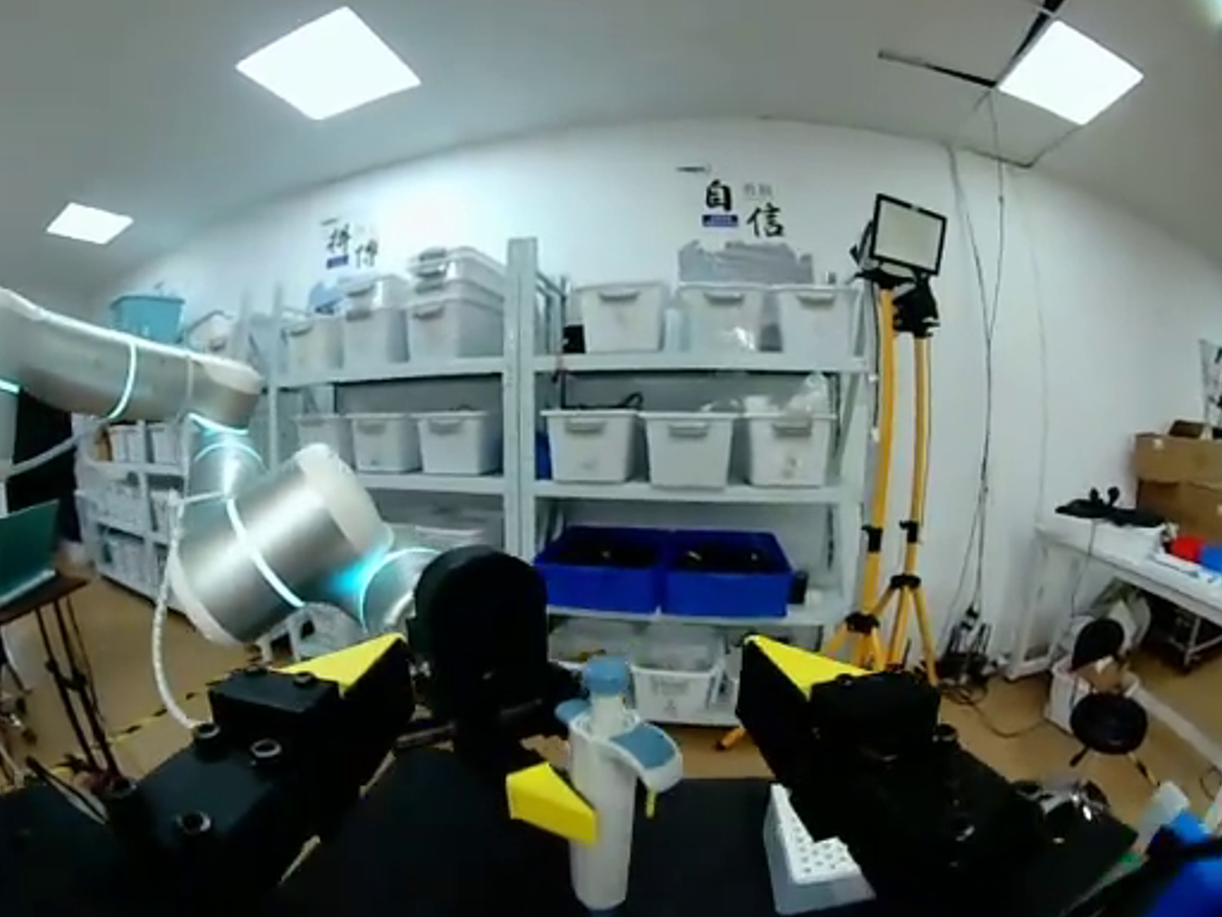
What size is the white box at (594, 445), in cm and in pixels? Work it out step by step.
Actual size ≈ 26.5 cm
Endpoints: (550, 445), (633, 445)
Apparent size = 633 - 550 = 83 px
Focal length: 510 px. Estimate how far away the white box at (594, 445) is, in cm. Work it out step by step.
Distance = focal length × actual size / apparent size = 510 × 26.5 / 83 = 162.8 cm
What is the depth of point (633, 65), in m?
1.569
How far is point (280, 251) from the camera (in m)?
2.494
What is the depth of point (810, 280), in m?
1.902
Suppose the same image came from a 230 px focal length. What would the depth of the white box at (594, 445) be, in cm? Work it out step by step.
Distance = focal length × actual size / apparent size = 230 × 26.5 / 83 = 73.4 cm
